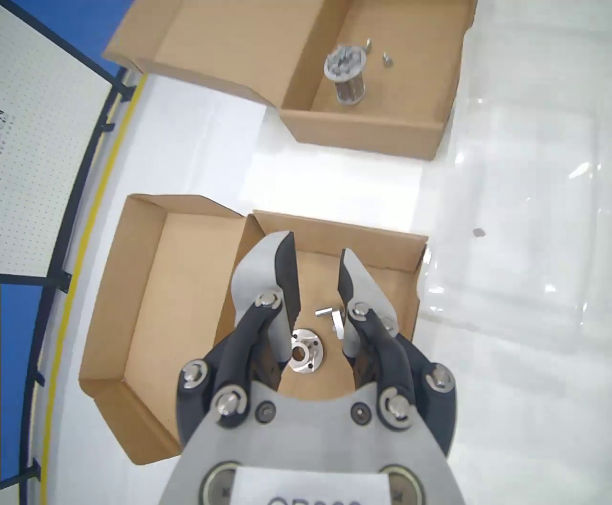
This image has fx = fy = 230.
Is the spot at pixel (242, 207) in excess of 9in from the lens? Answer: Yes.
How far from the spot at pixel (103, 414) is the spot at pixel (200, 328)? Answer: 6.6in.
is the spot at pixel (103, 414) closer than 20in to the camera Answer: Yes.
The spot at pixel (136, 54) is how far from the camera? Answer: 10.5in.
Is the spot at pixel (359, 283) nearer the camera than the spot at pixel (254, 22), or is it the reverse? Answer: The spot at pixel (359, 283).
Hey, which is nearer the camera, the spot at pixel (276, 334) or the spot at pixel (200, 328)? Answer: The spot at pixel (276, 334).
